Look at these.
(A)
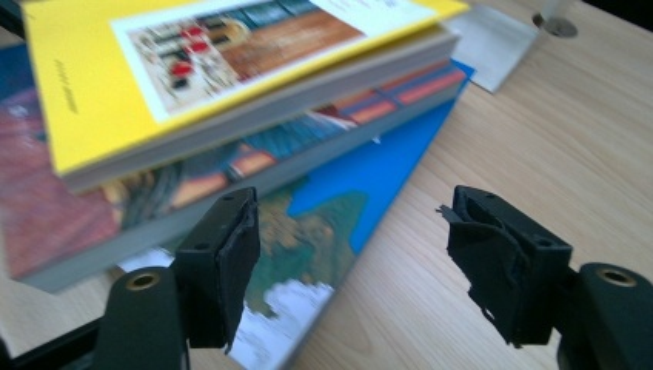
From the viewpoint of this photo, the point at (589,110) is 288 millimetres away.
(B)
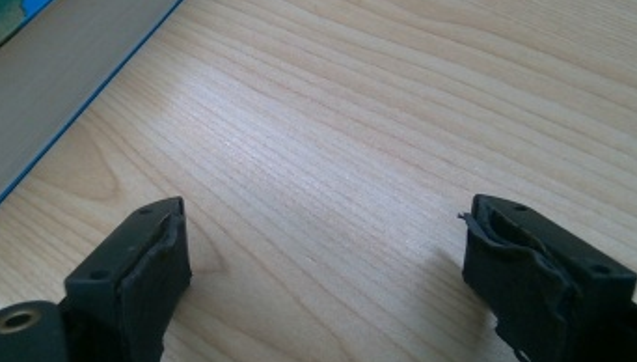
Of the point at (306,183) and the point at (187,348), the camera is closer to the point at (187,348).
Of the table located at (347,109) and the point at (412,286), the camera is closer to the point at (412,286).
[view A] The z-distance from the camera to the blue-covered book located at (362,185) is 178 millimetres.
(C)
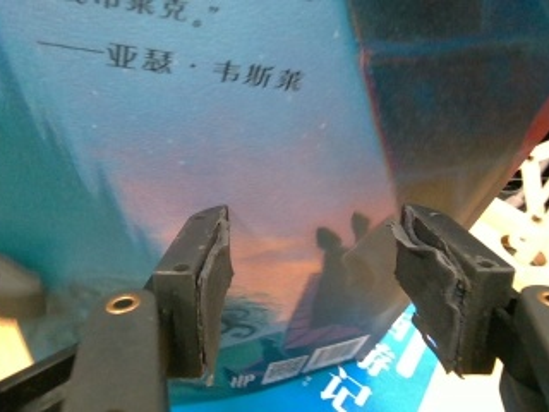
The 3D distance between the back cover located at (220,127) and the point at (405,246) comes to 57 millimetres.
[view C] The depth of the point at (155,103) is 94 millimetres.
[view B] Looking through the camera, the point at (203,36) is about 151 millimetres away.
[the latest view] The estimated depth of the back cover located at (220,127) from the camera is 102 millimetres.
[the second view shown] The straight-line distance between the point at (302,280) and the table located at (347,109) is 60 millimetres.
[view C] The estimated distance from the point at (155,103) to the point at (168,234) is 43 millimetres.
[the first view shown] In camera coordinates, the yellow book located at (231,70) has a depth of 164 millimetres.
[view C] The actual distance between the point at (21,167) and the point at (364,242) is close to 114 millimetres.
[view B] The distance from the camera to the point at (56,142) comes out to 122 millimetres.
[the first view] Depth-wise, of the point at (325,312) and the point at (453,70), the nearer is the point at (325,312).
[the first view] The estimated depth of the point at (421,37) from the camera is 196 millimetres.
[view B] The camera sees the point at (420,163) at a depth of 125 millimetres.
